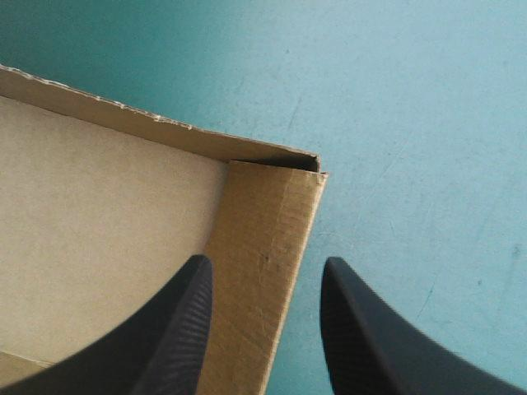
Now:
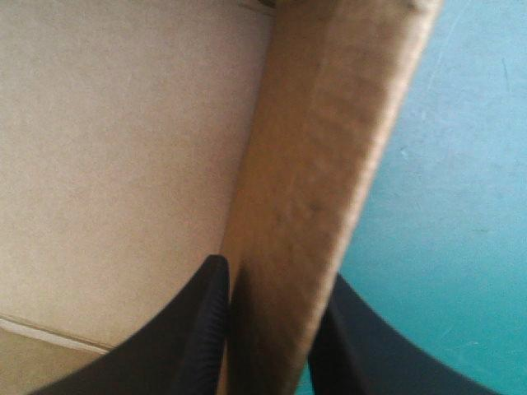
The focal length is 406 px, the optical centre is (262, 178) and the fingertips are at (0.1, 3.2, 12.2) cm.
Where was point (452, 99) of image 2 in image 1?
[366, 238]
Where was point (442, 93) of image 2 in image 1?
[361, 236]
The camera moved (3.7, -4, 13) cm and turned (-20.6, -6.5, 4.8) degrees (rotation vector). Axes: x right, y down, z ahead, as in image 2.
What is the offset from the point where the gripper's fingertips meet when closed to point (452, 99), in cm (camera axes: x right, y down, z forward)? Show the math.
Match in image 1: (366, 238)
Lens distortion: small
Without the rotation = (366, 238) rotated by (20.6, 6.5, -4.8) degrees = (418, 78)
Shift in x = 418 - 452 = -34 px
Pixels from centre = 418 - 262 = 156 px
Depth = (focal length * move right - pixels from centre * move ahead) / shift = (406 * 3.7 - 156 * 13) / (-34) = (1502.2 - 2028) / (-34) = -525.8 / (-34) = 15.5 cm
Right of the camera = (x - centre x) * depth / focal length = (452 - 262) * 15.5 / 406 = 7.3 cm
Down from the camera = (y - centre y) * depth / focal length = (99 - 178) * 15.5 / 406 = -3.0 cm
From the fingertips = (right, down, depth) - fingertips = (7.3, -3.0, 15.5) - (0.1, 3.2, 12.2) = (7.2, -6.2, 3.3) cm
Is that point where the fingertips would close? no
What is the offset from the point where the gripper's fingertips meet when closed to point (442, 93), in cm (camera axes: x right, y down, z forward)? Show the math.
Match in image 1: (361, 236)
Lens distortion: small
Without the rotation = (361, 236) rotated by (20.6, 6.5, -4.8) degrees = (413, 77)
Shift in x = 413 - 442 = -29 px
Pixels from centre = 413 - 262 = 151 px
Depth = (focal length * move right - pixels from centre * move ahead) / shift = (406 * 3.7 - 151 * 13) / (-29) = (1502.2 - 1963) / (-29) = -460.8 / (-29) = 15.9 cm
Right of the camera = (x - centre x) * depth / focal length = (442 - 262) * 15.9 / 406 = 7.0 cm
Down from the camera = (y - centre y) * depth / focal length = (93 - 178) * 15.9 / 406 = -3.3 cm
From the fingertips = (right, down, depth) - fingertips = (7.0, -3.3, 15.9) - (0.1, 3.2, 12.2) = (6.9, -6.5, 3.7) cm
Is that point where the fingertips would close? no
